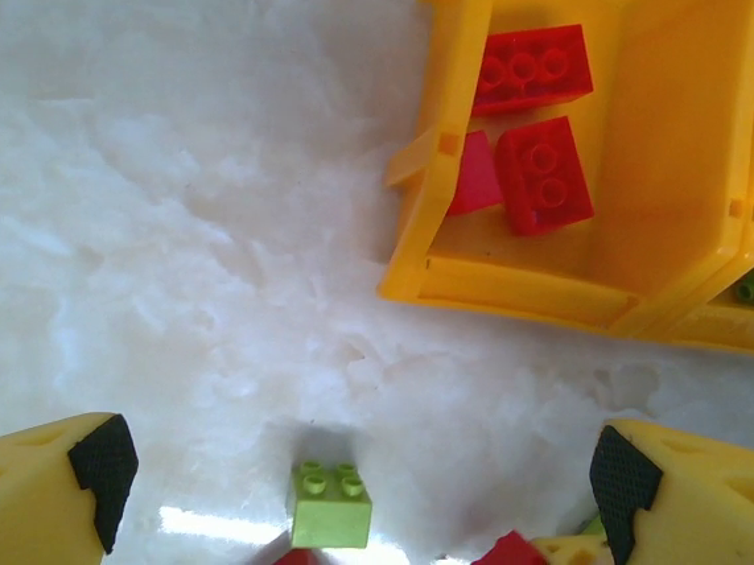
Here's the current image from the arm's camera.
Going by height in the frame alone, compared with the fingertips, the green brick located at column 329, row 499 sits lower.
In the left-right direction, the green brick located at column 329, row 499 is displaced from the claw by 0.013 metres left.
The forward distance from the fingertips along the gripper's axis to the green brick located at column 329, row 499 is 0.075 metres.
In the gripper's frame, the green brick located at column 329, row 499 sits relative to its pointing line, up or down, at 0.110 metres down.
